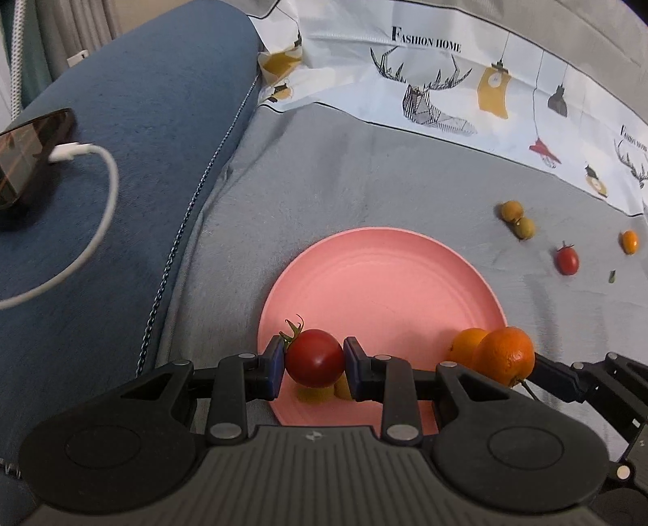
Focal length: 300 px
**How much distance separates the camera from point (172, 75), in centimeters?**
Close to 19.8 cm.

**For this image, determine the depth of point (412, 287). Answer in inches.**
Estimated at 9.6 in.

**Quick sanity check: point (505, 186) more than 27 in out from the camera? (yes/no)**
no

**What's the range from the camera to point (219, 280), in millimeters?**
Maybe 225 mm.

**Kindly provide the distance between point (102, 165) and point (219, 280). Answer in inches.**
4.9 in

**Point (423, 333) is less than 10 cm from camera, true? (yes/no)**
no

